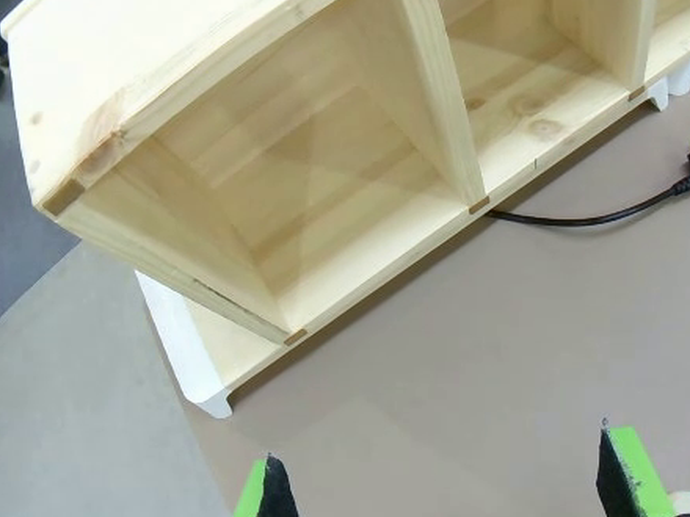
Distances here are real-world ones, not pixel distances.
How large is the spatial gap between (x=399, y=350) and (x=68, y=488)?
1603mm

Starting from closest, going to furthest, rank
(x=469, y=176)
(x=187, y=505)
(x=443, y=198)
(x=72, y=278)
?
(x=469, y=176) < (x=443, y=198) < (x=187, y=505) < (x=72, y=278)

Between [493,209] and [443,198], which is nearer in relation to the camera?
[443,198]

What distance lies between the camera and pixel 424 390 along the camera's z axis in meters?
0.486

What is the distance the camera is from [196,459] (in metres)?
1.501

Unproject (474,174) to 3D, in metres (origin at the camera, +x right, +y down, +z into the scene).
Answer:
(0.098, -0.065, 0.425)

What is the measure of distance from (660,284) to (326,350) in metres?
0.313

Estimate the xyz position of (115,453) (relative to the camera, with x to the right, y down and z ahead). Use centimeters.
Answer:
(-72.0, 59.0, 159.2)

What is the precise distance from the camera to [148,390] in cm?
162.7

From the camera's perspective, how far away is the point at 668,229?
0.461 metres

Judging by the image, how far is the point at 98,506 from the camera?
1550 millimetres

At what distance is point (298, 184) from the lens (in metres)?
0.526

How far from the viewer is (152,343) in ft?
5.509

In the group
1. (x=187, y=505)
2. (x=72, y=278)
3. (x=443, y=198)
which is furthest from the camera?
(x=72, y=278)

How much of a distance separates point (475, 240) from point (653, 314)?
0.579 feet

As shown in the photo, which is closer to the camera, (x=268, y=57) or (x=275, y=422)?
(x=268, y=57)

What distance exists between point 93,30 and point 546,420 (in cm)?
43.3

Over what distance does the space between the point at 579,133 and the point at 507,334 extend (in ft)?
0.620

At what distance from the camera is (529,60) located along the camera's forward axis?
0.497m

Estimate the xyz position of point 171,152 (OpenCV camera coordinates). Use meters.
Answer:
(-0.155, -0.096, 0.489)

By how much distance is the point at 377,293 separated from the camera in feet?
1.746

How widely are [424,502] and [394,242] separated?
0.224 m

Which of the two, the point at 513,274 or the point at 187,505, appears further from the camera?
the point at 187,505
